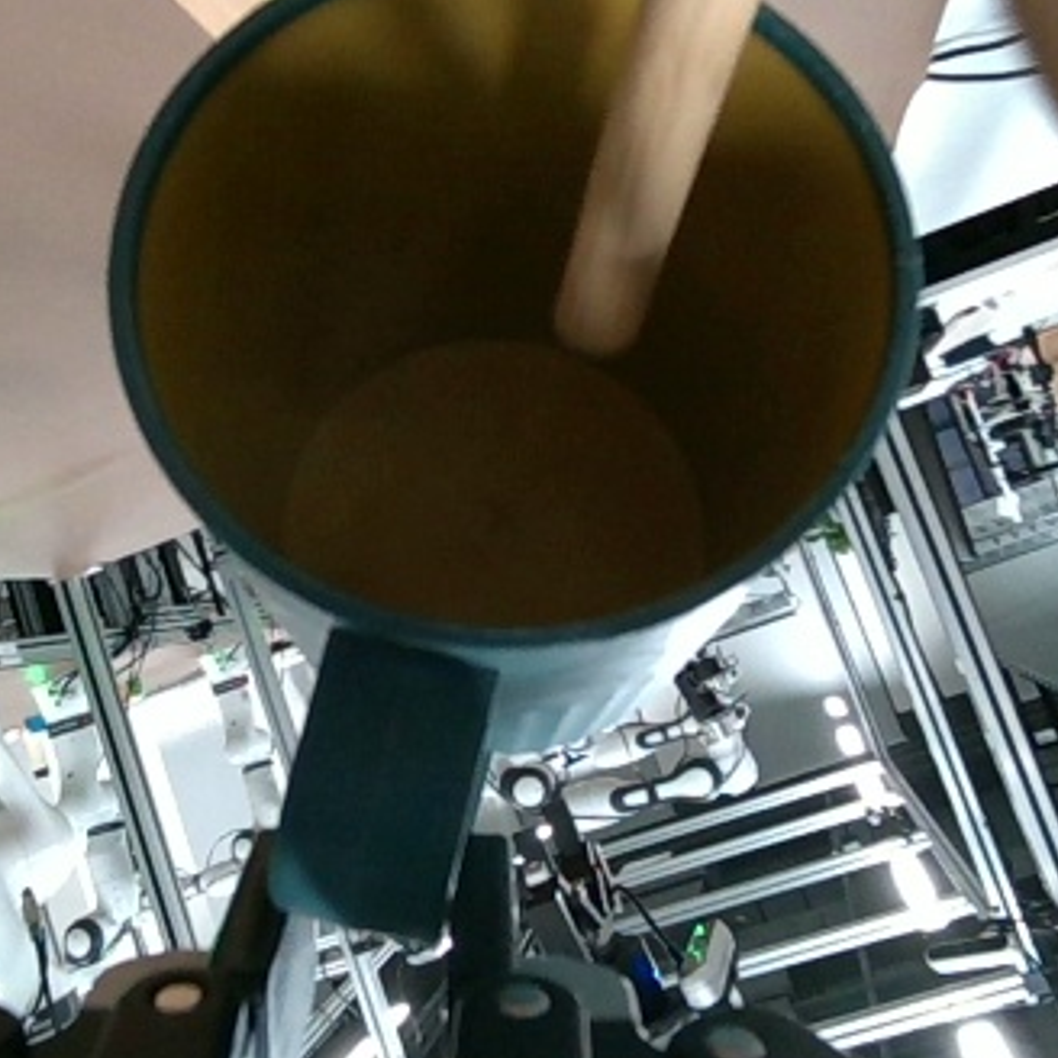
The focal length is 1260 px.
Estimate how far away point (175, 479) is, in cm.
11.8
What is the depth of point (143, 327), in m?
0.12
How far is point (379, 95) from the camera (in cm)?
14.3
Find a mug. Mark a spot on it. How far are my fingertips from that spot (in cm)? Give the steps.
Where the fingertips would meet: at (379, 947), depth ≈ 16.4 cm
Mug: at (495, 527), depth ≈ 18.6 cm
Ahead = object depth − fingertip depth = 18.6 − 16.4 = 2.2 cm
Right of the fingertips ≈ 1.6 cm
Down from the fingertips ≈ -5.4 cm
Total distance = √(ahead² + right² + down²) = √(2.2² + 1.6² + (-5.4)²) = 6.0 cm
